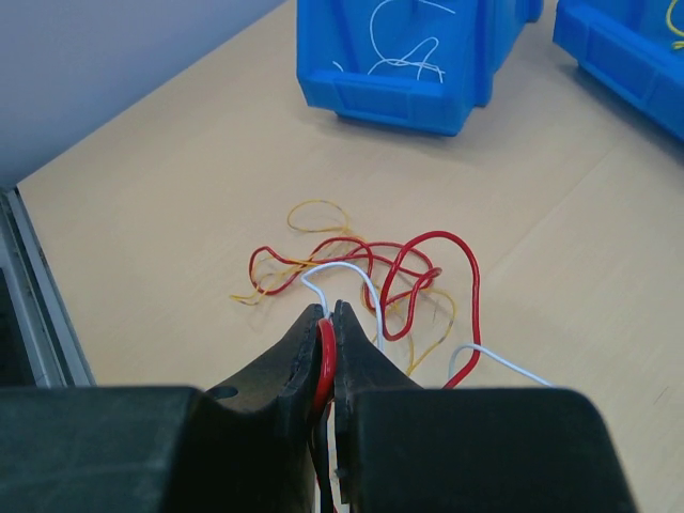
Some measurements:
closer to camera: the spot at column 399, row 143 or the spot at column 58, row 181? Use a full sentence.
Between the spot at column 399, row 143 and the spot at column 58, row 181, the lens is nearest to the spot at column 399, row 143.
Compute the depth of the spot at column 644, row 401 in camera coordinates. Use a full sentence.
The spot at column 644, row 401 lies at roughly 21.3 cm from the camera.
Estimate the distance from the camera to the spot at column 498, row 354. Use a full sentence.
The estimated depth of the spot at column 498, row 354 from the camera is 24.6 cm.
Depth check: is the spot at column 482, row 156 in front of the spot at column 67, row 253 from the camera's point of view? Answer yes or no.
Yes.
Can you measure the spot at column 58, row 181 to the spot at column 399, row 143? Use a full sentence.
The distance separating the spot at column 58, row 181 and the spot at column 399, row 143 is roughly 39.2 cm.
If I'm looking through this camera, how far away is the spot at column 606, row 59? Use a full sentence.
The depth of the spot at column 606, row 59 is 30.7 cm.
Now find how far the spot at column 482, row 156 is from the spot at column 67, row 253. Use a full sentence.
The direct distance between the spot at column 67, row 253 and the spot at column 482, row 156 works out to 38.9 cm.
